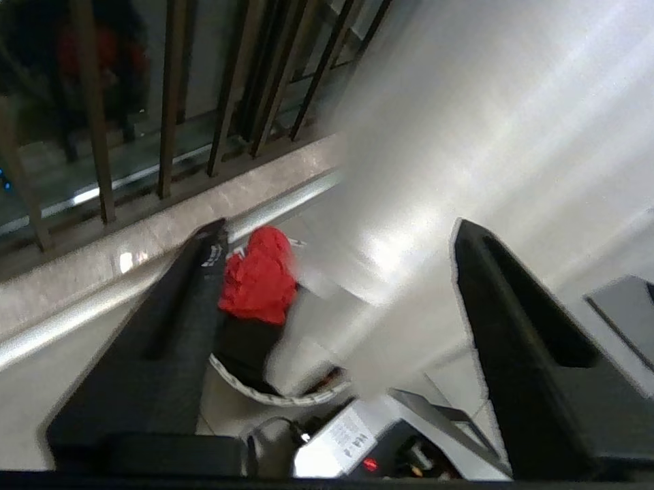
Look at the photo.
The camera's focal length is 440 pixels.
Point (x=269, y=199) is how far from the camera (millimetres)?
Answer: around 1156 mm
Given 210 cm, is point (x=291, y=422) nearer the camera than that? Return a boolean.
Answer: true
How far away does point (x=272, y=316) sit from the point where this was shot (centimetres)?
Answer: around 93.4 cm
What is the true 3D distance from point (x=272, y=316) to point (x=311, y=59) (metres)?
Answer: around 0.561 m
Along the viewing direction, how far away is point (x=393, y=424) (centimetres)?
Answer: around 105.0 cm
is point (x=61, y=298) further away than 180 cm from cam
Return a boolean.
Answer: false
